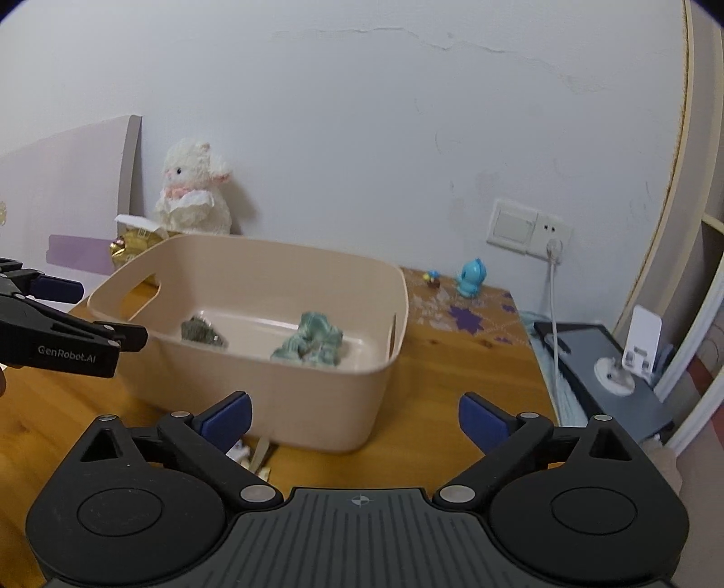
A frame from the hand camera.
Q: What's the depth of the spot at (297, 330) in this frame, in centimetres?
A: 38.6 cm
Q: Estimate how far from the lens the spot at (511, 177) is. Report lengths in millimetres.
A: 523 mm
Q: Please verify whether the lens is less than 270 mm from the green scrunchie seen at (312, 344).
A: no
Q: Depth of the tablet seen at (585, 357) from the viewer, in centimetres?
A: 51.9 cm
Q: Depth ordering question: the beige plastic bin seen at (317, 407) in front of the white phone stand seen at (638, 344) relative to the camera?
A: yes
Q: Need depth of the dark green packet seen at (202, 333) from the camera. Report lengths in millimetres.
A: 362 mm
